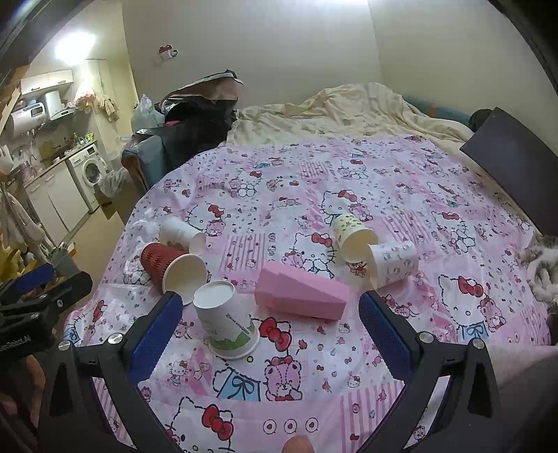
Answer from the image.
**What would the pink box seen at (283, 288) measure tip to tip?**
117 millimetres

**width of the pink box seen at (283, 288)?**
58 millimetres

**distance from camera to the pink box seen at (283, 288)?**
267 millimetres

